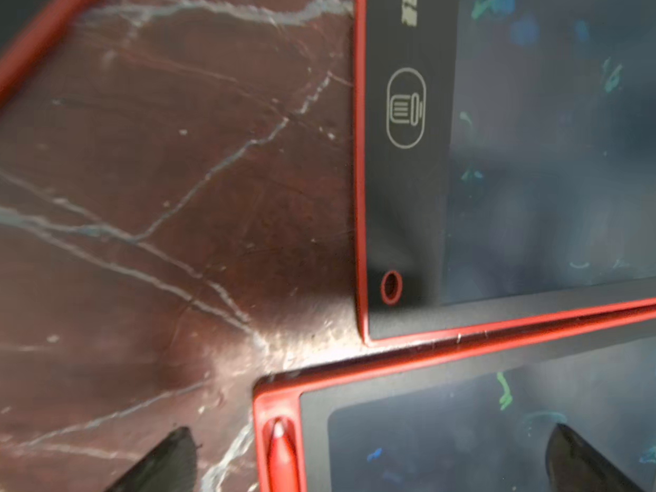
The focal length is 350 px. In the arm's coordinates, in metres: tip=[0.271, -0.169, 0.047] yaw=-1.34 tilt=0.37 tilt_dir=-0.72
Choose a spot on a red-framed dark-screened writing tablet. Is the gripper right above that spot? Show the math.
Red-framed dark-screened writing tablet: pixel (401, 444)
Spot straight below the gripper: (344, 375)
Error right in the image ≈ 0.021 m
Error up in the image ≈ -0.032 m
Image right, in the arm's axes = (cos(yaw), sin(yaw)) = (cos(-1.34), sin(-1.34)) = (0.229, -0.973)
Image up, in the arm's axes = (-sin(yaw), cos(yaw)) = (0.973, 0.229)
Move = error right × image right + error up × image up = 0.021 × (0.229, -0.973) + (-0.032) × (0.973, 0.229) = (-0.026, -0.028) m
New position = tip + move = (0.271, -0.169) + (-0.026, -0.028) = (0.245, -0.197) m
Distance to move = √((-0.026)² + (-0.028)²) = 0.038 m
Lined up (within 0.02 m)? 0.038 ≥ 0.02, so no
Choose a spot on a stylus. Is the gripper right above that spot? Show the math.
Stylus: pixel (285, 483)
Spot straight below the gripper: (344, 375)
Error right in the image ≈ -0.023 m
Error up in the image ≈ -0.036 m
Image right, in the arm's axes = (cos(yaw), sin(yaw)) = (cos(-1.34), sin(-1.34)) = (0.229, -0.973)
Image up, in the arm's axes = (-sin(yaw), cos(yaw)) = (0.973, 0.229)
Move = error right × image right + error up × image up = -0.023 × (0.229, -0.973) + (-0.036) × (0.973, 0.229) = (-0.040, 0.014) m
New position = tip + move = (0.271, -0.169) + (-0.040, 0.014) = (0.231, -0.155) m
Distance to move = √((-0.040)² + 0.014²) = 0.042 m
Lined up (within 0.02 m)? 0.042 ≥ 0.02, so no
